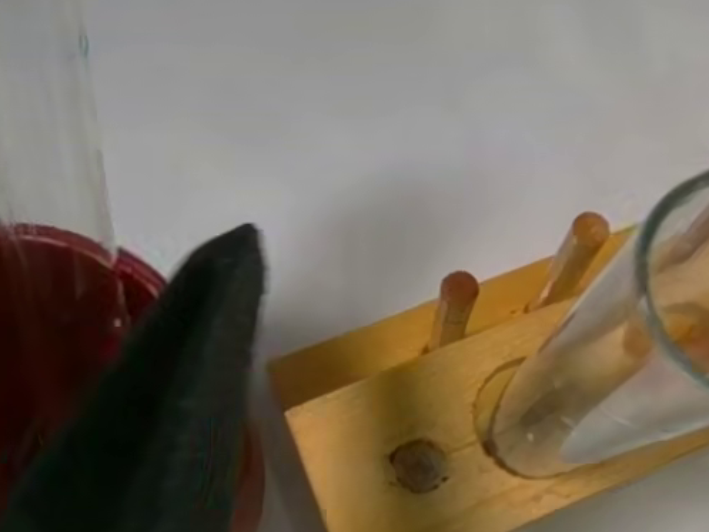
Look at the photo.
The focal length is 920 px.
the point at (445,431) range from camera: 16.3 cm.
the point at (334,343) camera distance: 24.7 cm.
estimated depth of the point at (682,17): 29.3 cm.
viewer distance to the point at (447,47): 29.3 cm.
